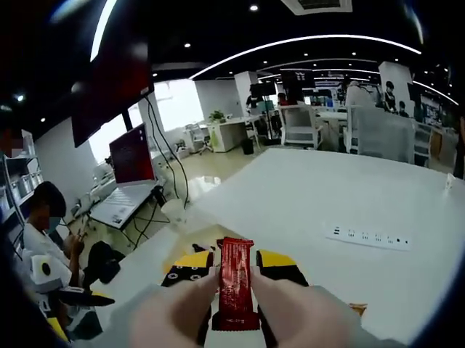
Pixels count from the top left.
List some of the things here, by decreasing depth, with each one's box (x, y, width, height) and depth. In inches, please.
black monitor: [318, 89, 14, 9]; 175.9 in
gray office chair: [185, 123, 28, 32]; 171.3 in
green potted plant: [209, 110, 17, 13]; 155.6 in
white desk: [208, 115, 54, 37]; 151.5 in
black trash can: [241, 138, 13, 17]; 134.1 in
black monitor: [251, 82, 25, 16]; 129.1 in
white desk: [317, 112, 30, 9]; 84.9 in
black monitor: [296, 72, 19, 16]; 76.8 in
gray office chair: [278, 104, 45, 45]; 69.6 in
gray office chair: [346, 106, 16, 47]; 51.1 in

